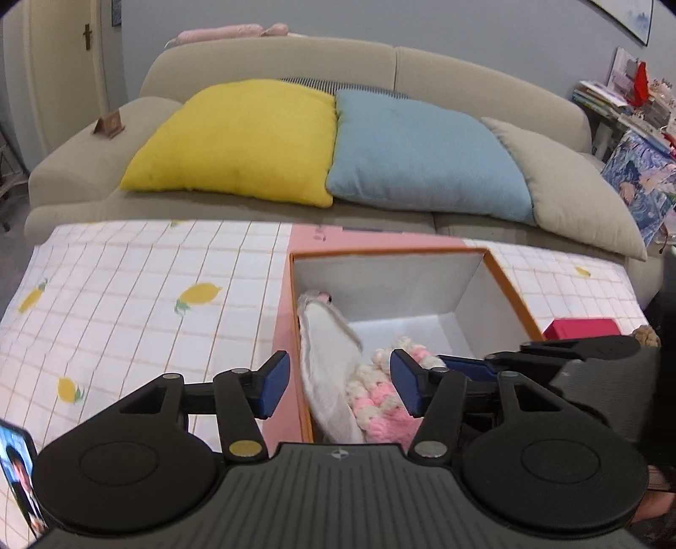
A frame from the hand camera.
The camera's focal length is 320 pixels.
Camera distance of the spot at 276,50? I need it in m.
0.905
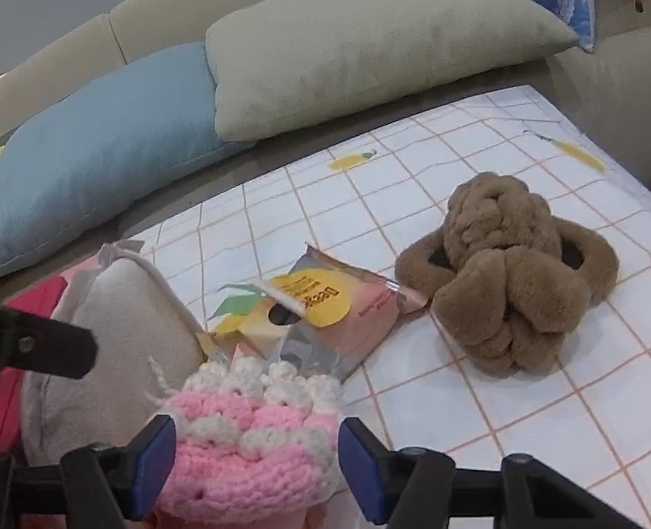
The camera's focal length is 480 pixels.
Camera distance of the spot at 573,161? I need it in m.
0.363
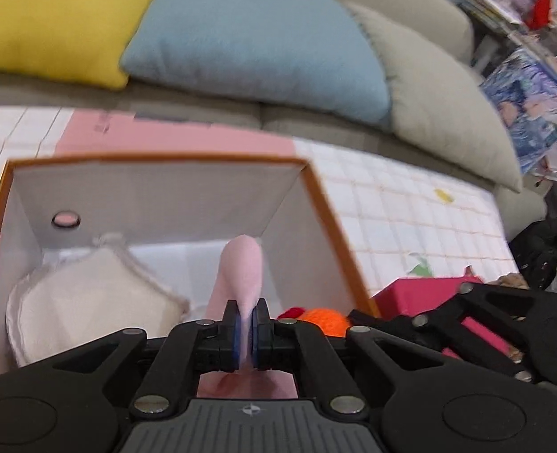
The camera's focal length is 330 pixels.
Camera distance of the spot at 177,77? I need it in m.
0.388
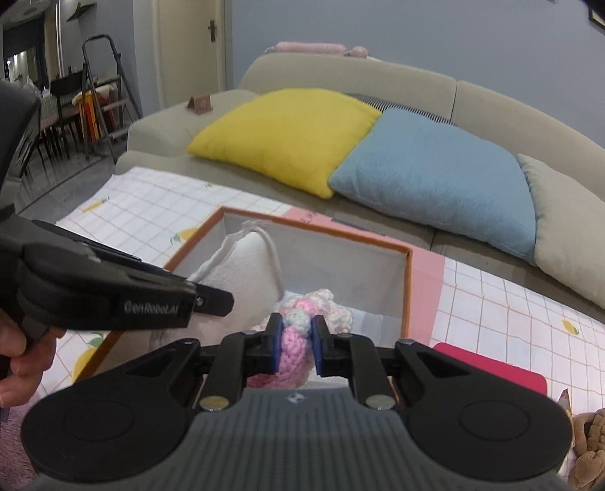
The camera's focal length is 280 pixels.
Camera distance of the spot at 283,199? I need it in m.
0.567
